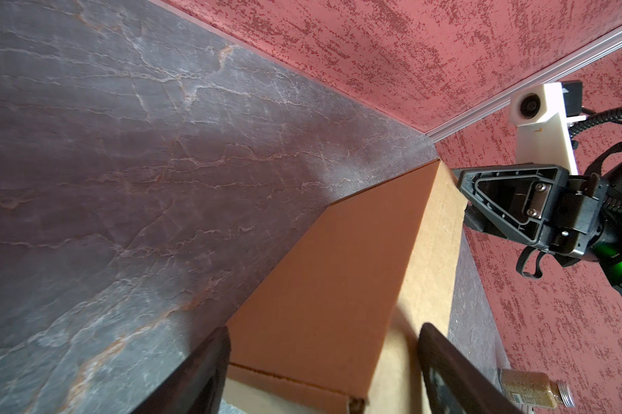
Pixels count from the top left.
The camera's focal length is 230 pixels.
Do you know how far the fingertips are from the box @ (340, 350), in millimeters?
Distance is 8 mm.
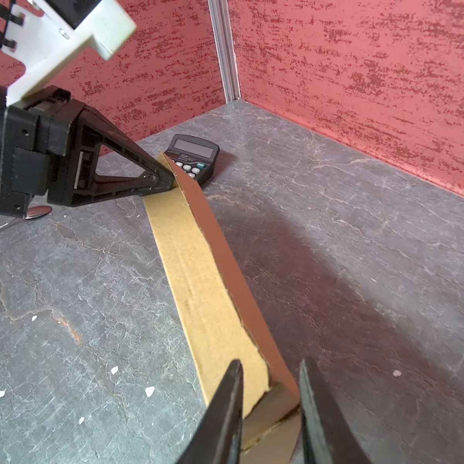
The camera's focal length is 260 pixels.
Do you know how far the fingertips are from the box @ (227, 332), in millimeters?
Distance is 48 mm.
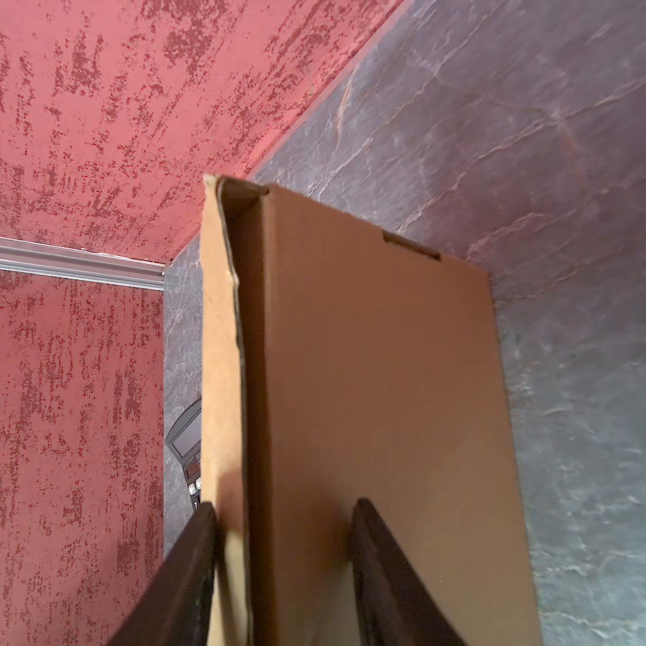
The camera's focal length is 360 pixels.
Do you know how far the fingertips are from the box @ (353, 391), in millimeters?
Distance is 38 mm.
